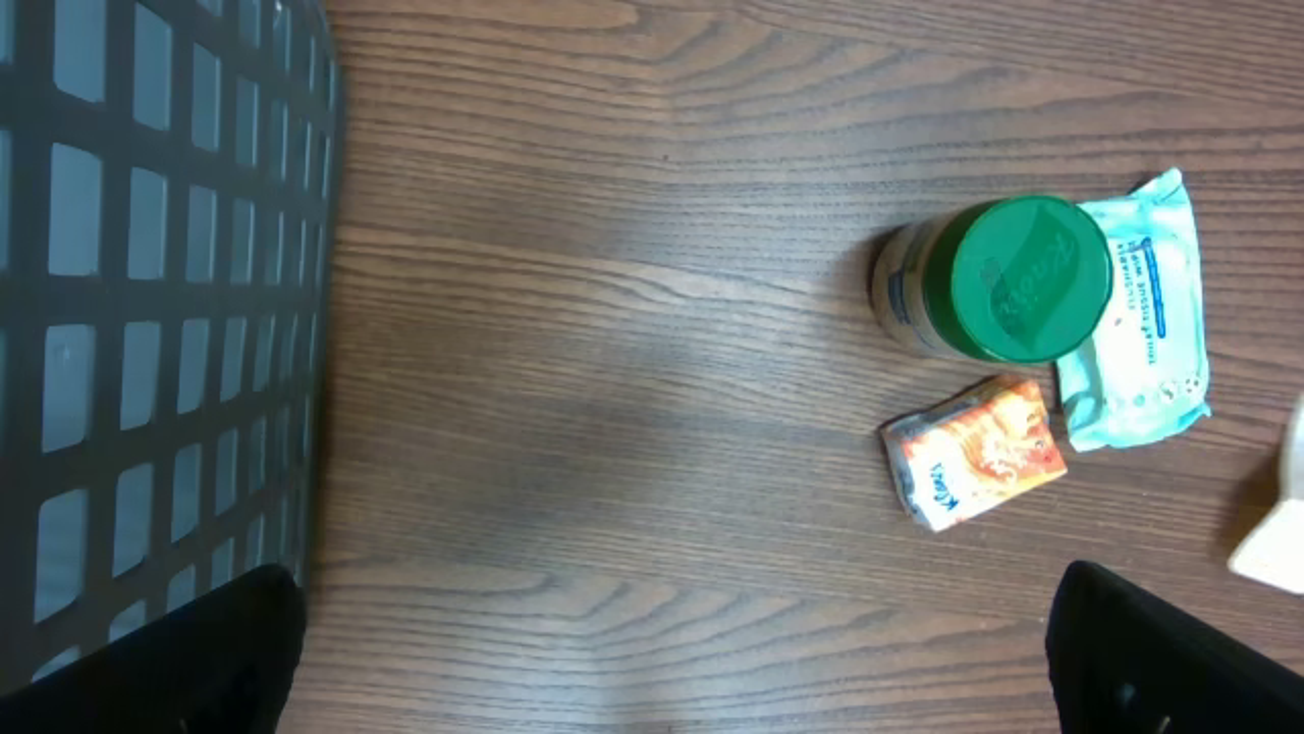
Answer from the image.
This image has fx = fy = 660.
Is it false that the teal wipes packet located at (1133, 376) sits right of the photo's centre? No
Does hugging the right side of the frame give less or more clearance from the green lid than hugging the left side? Less
